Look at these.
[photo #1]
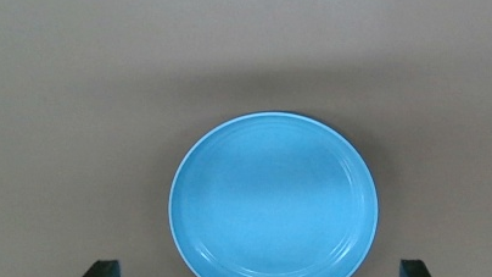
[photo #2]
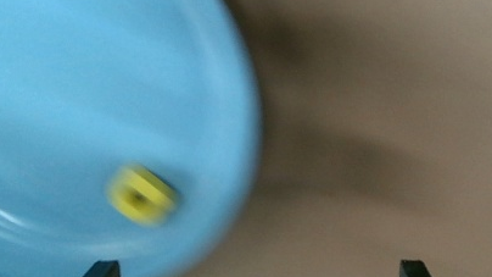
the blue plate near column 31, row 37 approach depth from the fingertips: 1.9 inches.
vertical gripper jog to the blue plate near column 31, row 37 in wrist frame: Up 3.2 inches.
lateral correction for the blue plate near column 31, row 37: Left.
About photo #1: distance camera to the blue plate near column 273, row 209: 18.3 inches.
